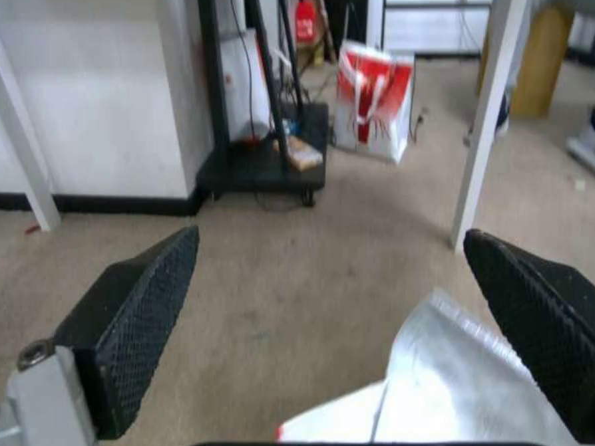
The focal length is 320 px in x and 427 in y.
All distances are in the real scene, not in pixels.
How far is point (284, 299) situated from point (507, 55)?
0.623 meters

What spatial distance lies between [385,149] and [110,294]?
1.267 meters

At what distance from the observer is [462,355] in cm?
30.3

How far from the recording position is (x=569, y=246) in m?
0.878

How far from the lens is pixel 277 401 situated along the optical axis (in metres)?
0.583

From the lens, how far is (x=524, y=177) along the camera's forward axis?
3.826ft

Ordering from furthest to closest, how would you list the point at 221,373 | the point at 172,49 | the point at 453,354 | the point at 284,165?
the point at 284,165 > the point at 172,49 > the point at 221,373 > the point at 453,354

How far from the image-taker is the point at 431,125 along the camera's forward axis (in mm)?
1545

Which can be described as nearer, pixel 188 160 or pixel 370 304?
pixel 370 304

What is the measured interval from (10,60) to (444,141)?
1.530 meters

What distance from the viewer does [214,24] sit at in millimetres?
914

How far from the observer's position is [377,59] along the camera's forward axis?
3.919 ft

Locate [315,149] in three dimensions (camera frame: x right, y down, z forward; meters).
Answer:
(0.063, -0.195, 1.155)

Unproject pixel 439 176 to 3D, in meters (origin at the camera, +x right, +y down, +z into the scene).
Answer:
(0.529, -0.129, 1.187)

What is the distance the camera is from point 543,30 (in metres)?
1.475

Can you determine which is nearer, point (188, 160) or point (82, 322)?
point (82, 322)

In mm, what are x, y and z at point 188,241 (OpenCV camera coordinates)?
(-36, 5, 107)

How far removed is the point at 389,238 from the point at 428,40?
2.169m

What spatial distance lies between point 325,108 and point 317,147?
362 mm

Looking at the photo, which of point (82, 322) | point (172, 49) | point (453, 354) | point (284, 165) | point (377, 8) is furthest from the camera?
point (377, 8)

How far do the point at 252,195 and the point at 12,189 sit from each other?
0.770 metres

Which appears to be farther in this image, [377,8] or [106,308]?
[377,8]

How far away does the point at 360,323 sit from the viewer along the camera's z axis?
0.709 m
